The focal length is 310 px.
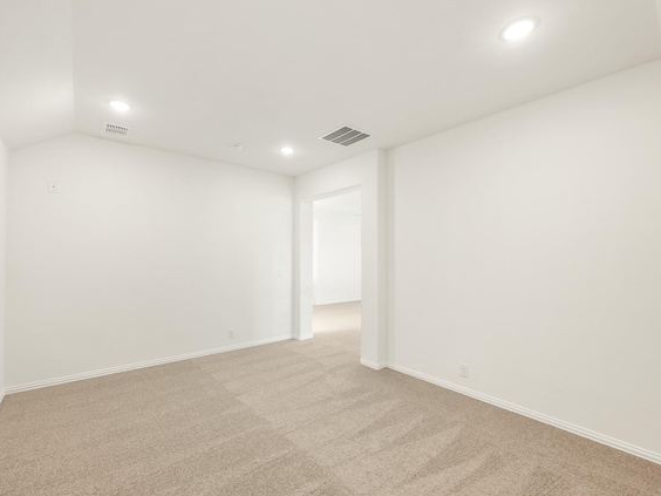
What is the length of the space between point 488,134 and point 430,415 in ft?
8.79

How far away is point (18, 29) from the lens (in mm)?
1647

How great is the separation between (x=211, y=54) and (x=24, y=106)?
1677mm

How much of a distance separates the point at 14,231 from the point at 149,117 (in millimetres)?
1792

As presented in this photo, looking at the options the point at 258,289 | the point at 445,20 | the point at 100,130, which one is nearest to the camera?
the point at 445,20

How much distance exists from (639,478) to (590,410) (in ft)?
1.60

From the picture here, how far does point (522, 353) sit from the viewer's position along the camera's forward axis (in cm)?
289

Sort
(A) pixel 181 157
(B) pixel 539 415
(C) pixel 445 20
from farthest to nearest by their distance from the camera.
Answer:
(A) pixel 181 157, (B) pixel 539 415, (C) pixel 445 20

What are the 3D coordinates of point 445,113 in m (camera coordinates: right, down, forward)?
(1.09, -1.29, 3.08)

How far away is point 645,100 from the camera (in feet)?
7.67

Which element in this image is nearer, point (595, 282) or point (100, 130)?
point (595, 282)

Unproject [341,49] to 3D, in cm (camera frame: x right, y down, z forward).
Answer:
(7, -132, 210)

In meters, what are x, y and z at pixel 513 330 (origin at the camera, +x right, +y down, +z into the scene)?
(1.65, 0.75, 2.95)

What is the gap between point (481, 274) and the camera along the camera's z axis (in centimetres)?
319

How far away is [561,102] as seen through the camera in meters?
2.70

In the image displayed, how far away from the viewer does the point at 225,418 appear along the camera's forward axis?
2648 millimetres

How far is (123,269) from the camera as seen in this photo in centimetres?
368

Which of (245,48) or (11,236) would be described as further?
(11,236)

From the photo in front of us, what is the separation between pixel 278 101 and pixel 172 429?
2884mm

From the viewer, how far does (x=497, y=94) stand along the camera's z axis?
2.73 metres

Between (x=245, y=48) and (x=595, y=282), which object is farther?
(x=595, y=282)

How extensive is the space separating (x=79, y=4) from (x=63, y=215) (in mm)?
2479

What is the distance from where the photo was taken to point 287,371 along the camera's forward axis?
3.75 m
